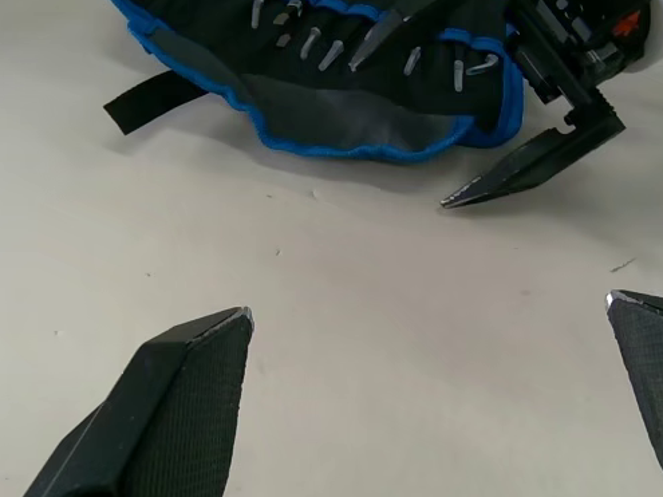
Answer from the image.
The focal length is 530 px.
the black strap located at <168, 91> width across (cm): 1.7
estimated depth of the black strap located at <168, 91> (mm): 236
